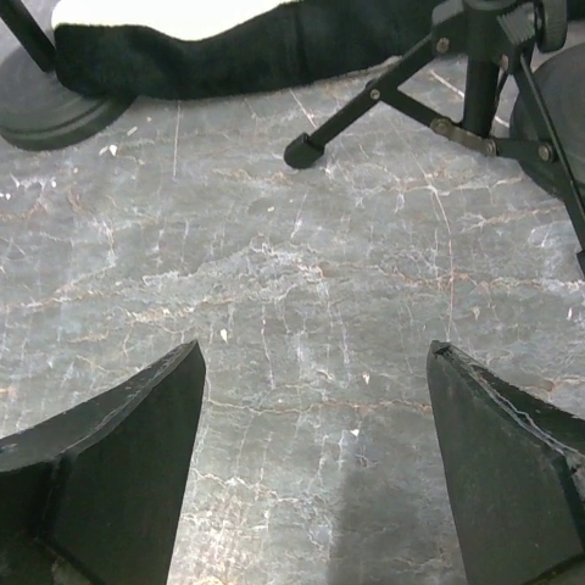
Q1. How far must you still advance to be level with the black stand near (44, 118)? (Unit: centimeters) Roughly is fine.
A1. approx. 22 cm

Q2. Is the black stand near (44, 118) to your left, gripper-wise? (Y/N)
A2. Y

